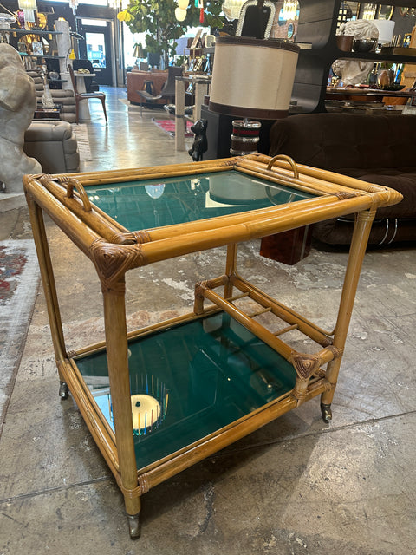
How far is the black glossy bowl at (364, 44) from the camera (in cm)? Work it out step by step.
Endpoints: (352, 45), (376, 45)
True size ≈ 19.4 cm
Size in the image = 376 − 352 = 24 px
Focal length ≈ 390 px
Distance = focal length × true size / size in the image = 390 × 19.4 / 24 = 315.2 cm
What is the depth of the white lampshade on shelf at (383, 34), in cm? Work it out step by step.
Endpoints: (383, 19), (383, 45)
True size ≈ 23.2 cm
Size in the image = 45 − 19 = 26 px
Distance = focal length × true size / size in the image = 390 × 23.2 / 26 = 348.0 cm
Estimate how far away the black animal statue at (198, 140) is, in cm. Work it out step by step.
Endpoints: (200, 119), (196, 161)
True size ≈ 33.8 cm
Size in the image = √((200 − 196)² + (161 − 119)²) = 42 px
Distance = focal length × true size / size in the image = 390 × 33.8 / 42 = 313.9 cm
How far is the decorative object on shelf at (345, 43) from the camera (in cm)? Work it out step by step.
Endpoints: (336, 42), (353, 42)
True size ≈ 13.6 cm
Size in the image = 353 − 336 = 17 px
Distance = focal length × true size / size in the image = 390 × 13.6 / 17 = 312.0 cm
